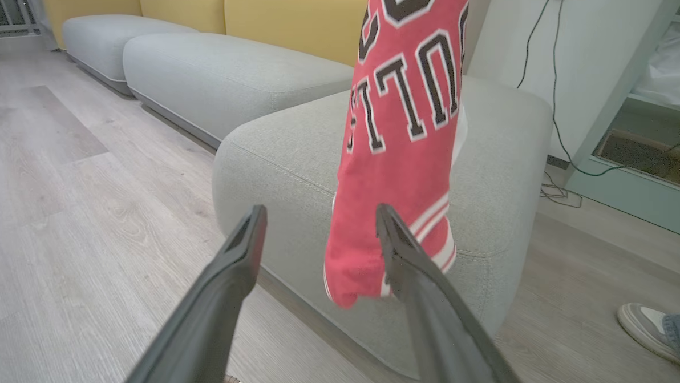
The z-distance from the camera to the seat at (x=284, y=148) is 49 cm.
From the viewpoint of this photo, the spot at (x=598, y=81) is 110 cm away.
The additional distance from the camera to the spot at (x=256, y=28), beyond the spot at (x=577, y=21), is 44 cm.
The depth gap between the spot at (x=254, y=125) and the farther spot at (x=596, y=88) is 55 cm.
